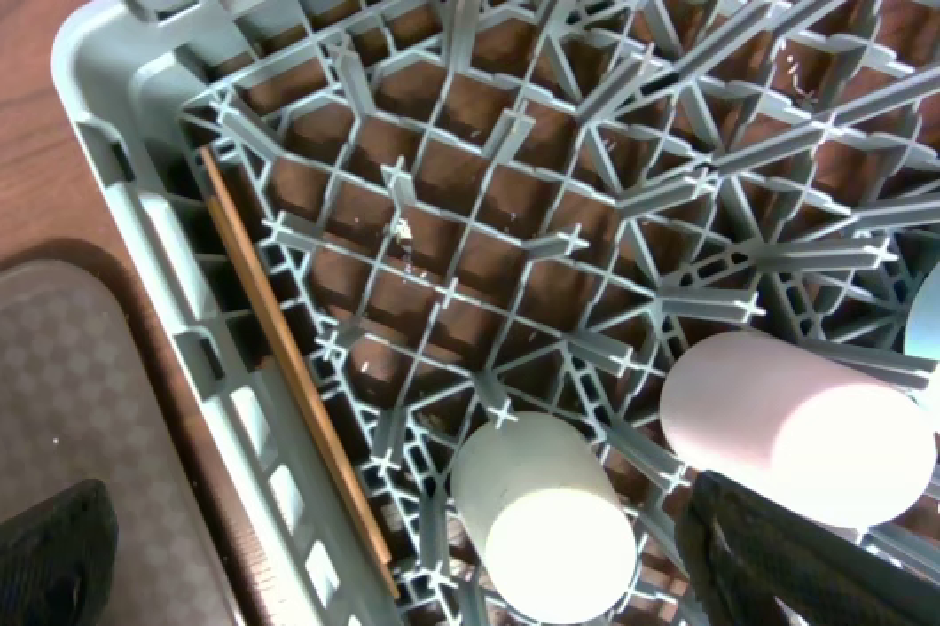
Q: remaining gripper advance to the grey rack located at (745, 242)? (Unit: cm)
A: 21.6
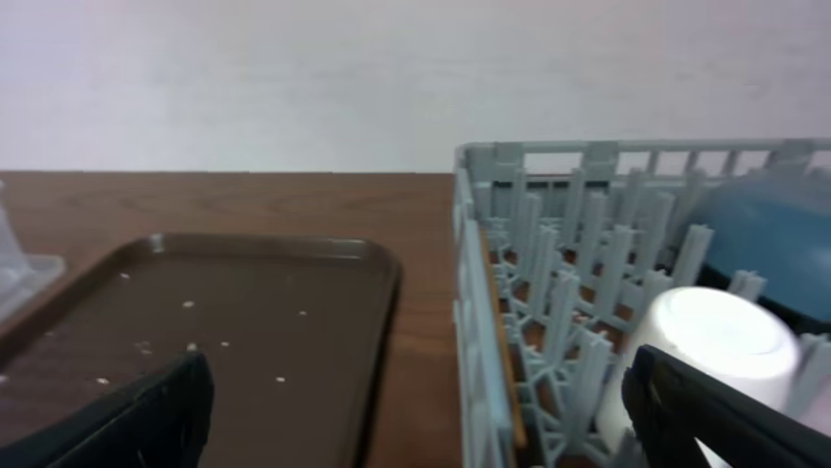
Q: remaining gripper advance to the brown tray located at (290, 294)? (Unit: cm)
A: 25.3
